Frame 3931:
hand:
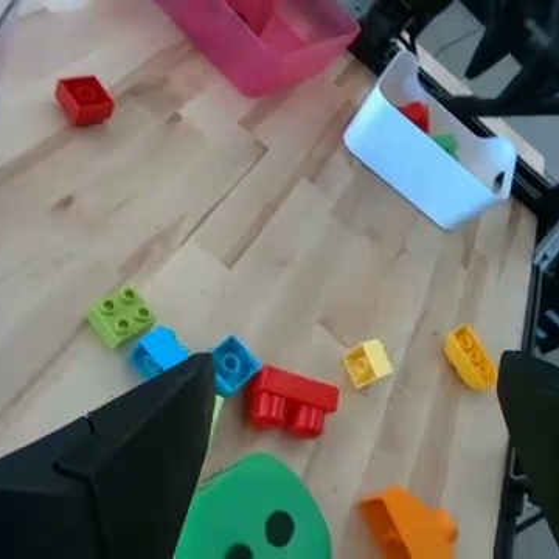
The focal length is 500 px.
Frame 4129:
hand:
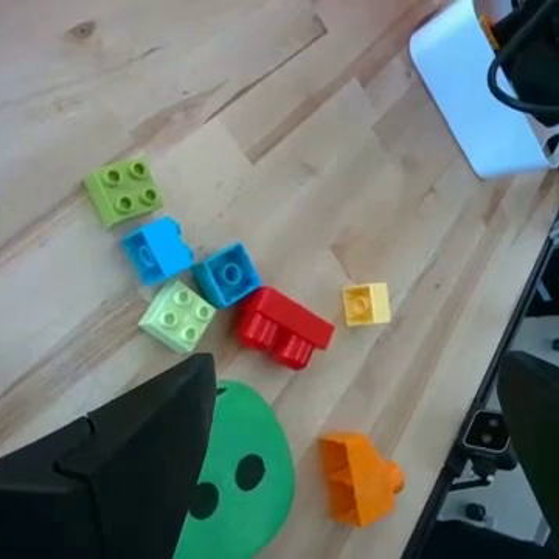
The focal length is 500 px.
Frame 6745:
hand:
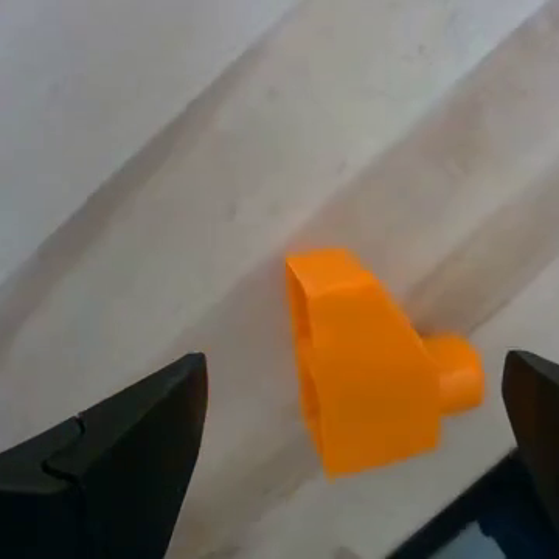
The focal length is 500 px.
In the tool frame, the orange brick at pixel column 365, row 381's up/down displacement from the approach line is 1.9 centimetres down.
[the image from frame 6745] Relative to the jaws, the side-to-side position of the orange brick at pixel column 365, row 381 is 0.4 centimetres to the right.
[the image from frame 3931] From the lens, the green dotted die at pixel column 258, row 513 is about 25.9 centimetres away.
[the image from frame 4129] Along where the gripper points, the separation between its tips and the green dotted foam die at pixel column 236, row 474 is 10.1 centimetres.
